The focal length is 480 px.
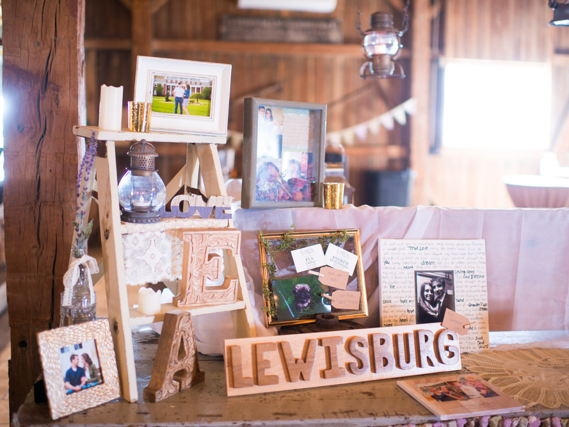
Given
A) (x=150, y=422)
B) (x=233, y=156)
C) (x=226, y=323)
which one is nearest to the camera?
(x=150, y=422)

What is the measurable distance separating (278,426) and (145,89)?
3.28ft

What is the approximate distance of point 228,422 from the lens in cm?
124

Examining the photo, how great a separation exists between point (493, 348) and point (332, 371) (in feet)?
2.10

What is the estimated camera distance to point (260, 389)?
4.52ft

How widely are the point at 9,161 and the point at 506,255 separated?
5.82 ft

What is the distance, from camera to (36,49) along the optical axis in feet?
5.36

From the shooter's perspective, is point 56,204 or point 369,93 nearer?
point 56,204

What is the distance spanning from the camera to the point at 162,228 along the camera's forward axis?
4.61ft

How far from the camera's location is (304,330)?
61.2 inches

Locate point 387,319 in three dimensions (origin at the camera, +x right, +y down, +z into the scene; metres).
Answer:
(0.36, 0.37, 1.67)

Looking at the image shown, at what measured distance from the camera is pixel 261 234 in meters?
1.63

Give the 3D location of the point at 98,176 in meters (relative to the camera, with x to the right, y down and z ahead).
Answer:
(-0.55, -0.11, 1.43)

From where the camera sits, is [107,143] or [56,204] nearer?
[107,143]

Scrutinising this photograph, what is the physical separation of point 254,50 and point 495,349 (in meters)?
4.40

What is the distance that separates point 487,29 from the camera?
5553mm

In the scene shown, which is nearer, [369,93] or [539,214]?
[539,214]

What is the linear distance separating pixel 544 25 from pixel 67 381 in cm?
621

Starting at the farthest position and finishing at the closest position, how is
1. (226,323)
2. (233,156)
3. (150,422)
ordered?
1. (233,156)
2. (226,323)
3. (150,422)

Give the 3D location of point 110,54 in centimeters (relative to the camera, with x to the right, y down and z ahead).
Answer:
(-188, -171, 524)

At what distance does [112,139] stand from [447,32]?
5.07 metres

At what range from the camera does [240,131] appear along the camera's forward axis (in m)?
5.38

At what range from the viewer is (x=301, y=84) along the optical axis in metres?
5.51
